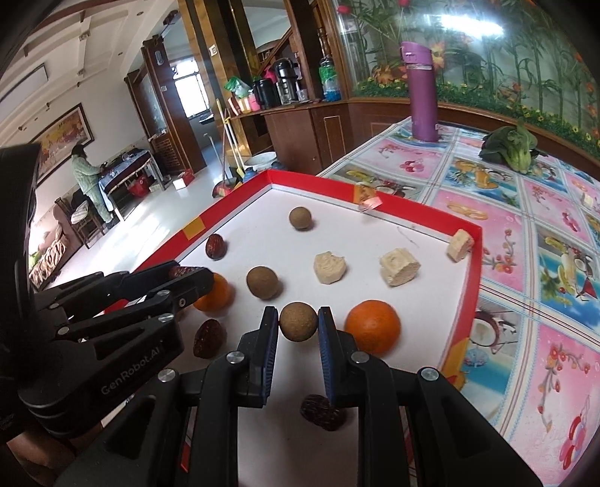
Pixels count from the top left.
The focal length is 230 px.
**Question:** Next: pixel column 131, row 277 or pixel column 213, row 317, which is closer to the camera?
**Answer:** Pixel column 131, row 277.

**Question:** Estimate how far pixel column 213, row 317 lies from pixel column 168, row 174 in the physical scene.
**Answer:** 4.26 m.

**Question:** what depth is pixel column 168, row 174 at
**Answer:** 3.49 m.

**Question:** Which is the closer of the two, pixel column 188, row 75 or pixel column 233, row 175?
**Answer:** Pixel column 233, row 175.

**Question:** Which would the camera see as farther away: pixel column 363, row 80 or pixel column 136, row 123?
**Answer:** Pixel column 136, row 123.

**Question:** Can you measure pixel column 233, row 175 to pixel column 188, row 75?
**Answer:** 3.57 m.

